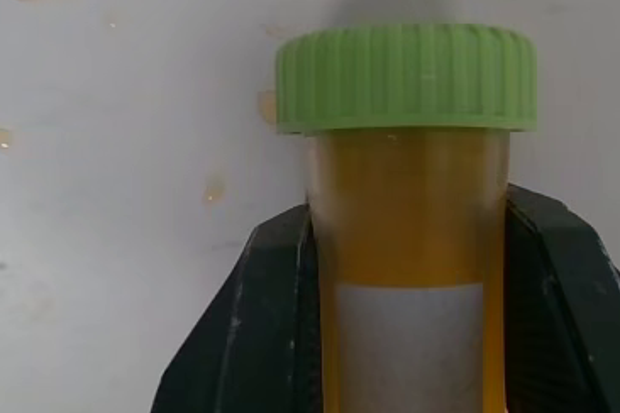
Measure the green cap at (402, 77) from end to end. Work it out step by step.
Physical size ≈ 3.3 cm
Endpoints: (276, 79), (534, 75)
Size in pixels = √((534 − 276)² + (79 − 75)²) = 258 px
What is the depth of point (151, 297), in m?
0.116
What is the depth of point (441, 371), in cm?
8.3
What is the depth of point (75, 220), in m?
0.116
